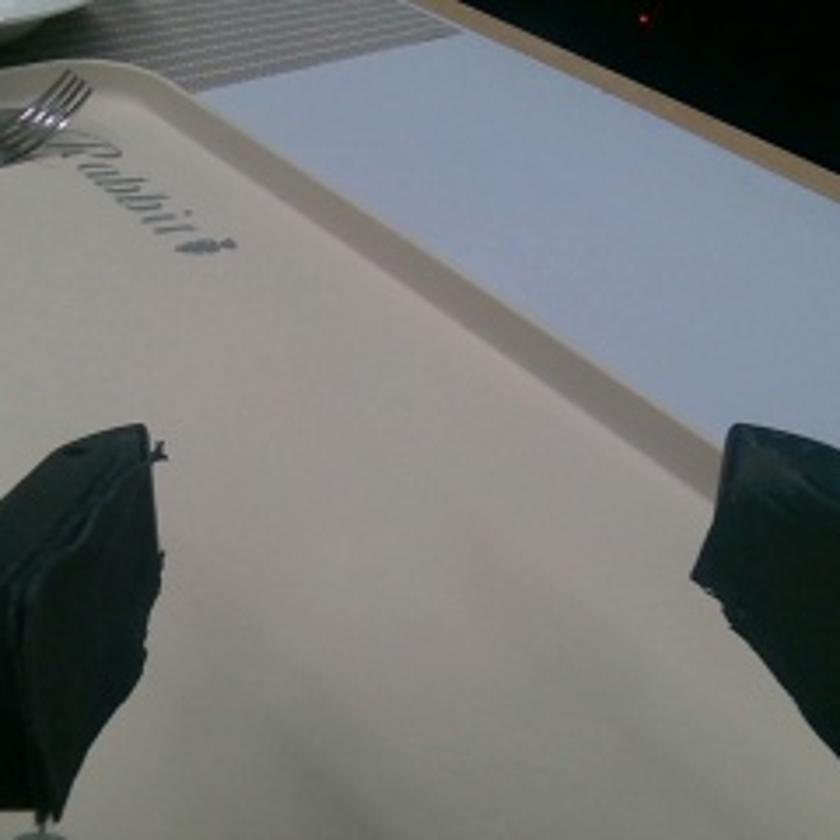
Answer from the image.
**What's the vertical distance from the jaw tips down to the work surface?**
6.5 centimeters

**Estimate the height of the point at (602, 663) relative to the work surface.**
0.0 centimeters

